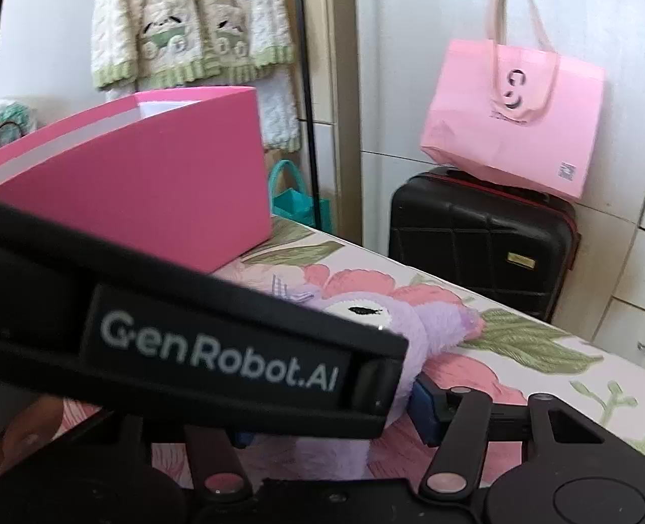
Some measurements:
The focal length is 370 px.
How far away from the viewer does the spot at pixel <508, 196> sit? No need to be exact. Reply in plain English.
Looks like 61cm.

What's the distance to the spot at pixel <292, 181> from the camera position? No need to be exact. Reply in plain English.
Depth: 122cm.

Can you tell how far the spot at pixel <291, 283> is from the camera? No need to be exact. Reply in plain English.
23cm or so.

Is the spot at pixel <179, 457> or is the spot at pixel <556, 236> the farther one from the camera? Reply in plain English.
The spot at pixel <556, 236> is further away.

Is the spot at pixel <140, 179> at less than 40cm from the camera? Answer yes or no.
Yes.

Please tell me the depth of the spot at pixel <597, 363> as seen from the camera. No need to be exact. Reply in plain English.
16cm or so.

